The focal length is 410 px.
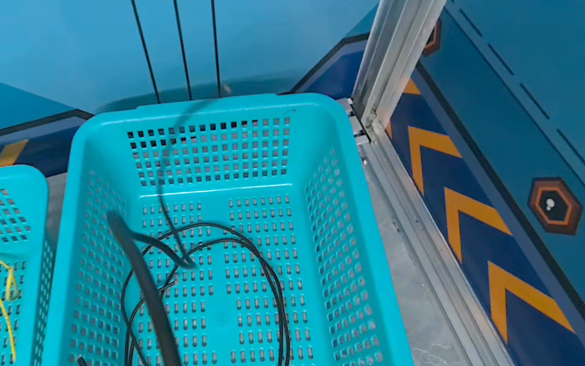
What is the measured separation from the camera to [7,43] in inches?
12.77

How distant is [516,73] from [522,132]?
0.044 m

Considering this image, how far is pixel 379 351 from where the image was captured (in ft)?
1.041

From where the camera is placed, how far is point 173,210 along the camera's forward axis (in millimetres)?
447

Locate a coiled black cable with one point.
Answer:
(285, 333)

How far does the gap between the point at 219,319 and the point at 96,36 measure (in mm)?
284

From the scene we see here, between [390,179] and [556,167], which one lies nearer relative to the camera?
[556,167]

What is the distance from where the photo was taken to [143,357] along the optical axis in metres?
0.365

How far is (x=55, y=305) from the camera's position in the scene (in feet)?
0.935

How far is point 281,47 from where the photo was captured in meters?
0.460

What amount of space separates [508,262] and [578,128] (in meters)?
0.144

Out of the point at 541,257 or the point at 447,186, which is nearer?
the point at 541,257

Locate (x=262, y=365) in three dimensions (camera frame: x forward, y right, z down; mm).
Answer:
(383, -31, 159)

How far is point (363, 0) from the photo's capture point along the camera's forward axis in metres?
0.449

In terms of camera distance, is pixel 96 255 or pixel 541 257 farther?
pixel 541 257

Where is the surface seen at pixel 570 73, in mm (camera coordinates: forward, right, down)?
(324, 180, -69)

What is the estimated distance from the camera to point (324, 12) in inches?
17.41

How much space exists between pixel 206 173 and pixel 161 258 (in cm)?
10.1
